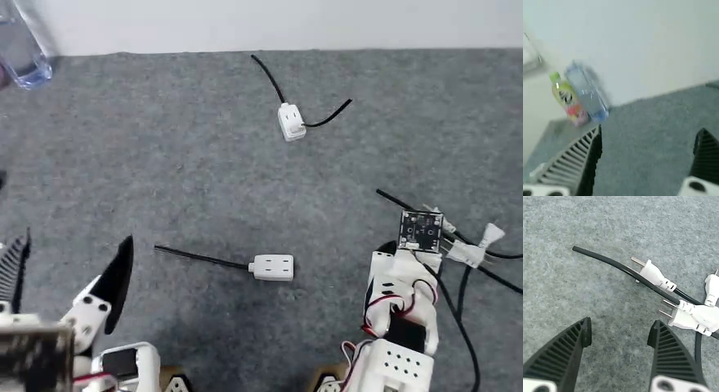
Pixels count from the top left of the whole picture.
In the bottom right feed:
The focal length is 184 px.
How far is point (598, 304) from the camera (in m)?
0.176
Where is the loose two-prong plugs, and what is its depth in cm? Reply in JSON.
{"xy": [653, 274], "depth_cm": 18.1}
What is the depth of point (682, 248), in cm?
22.3
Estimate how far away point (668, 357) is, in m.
0.092
